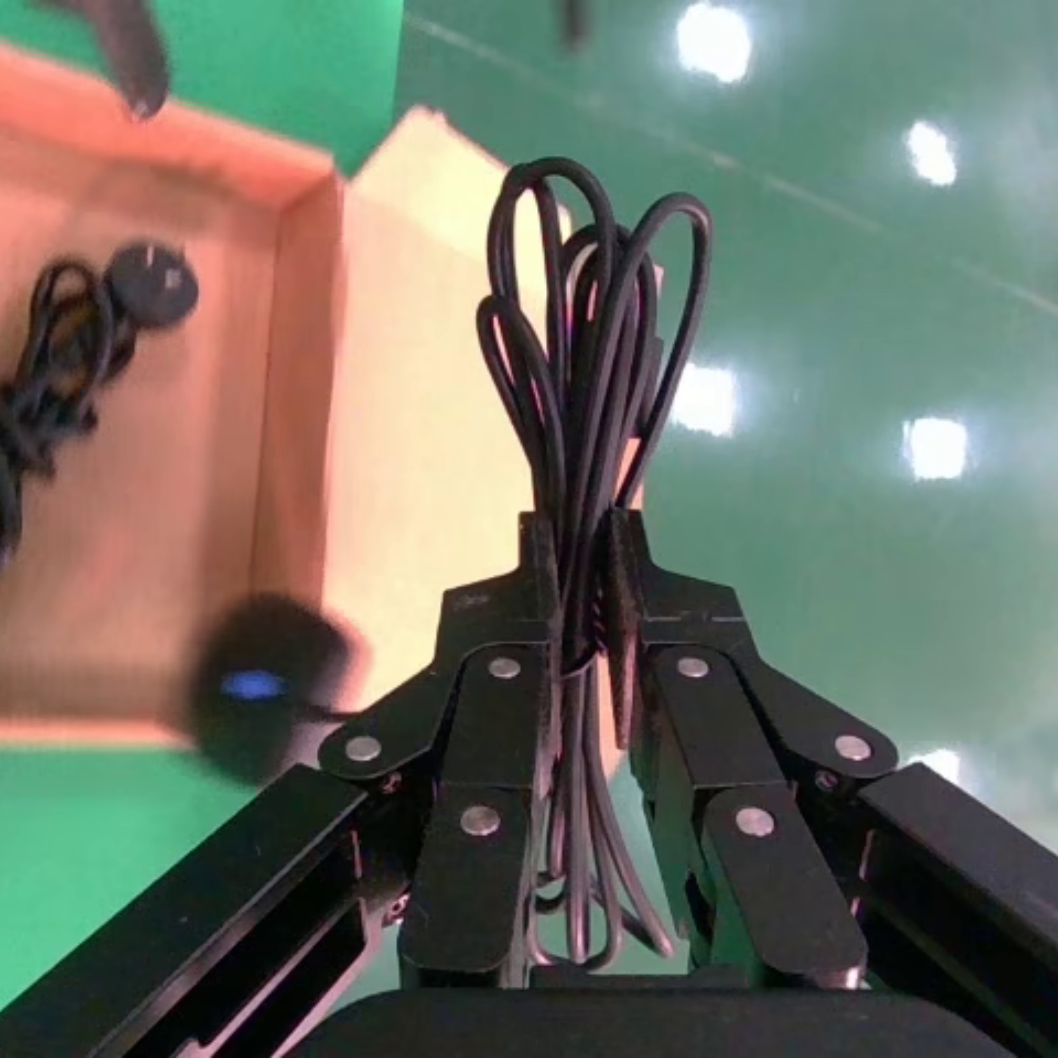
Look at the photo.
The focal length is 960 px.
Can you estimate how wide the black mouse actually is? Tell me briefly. The breadth of the black mouse is about 6.1 centimetres.
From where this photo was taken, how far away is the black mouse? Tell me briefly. From the lens, the black mouse is about 42.8 centimetres away.
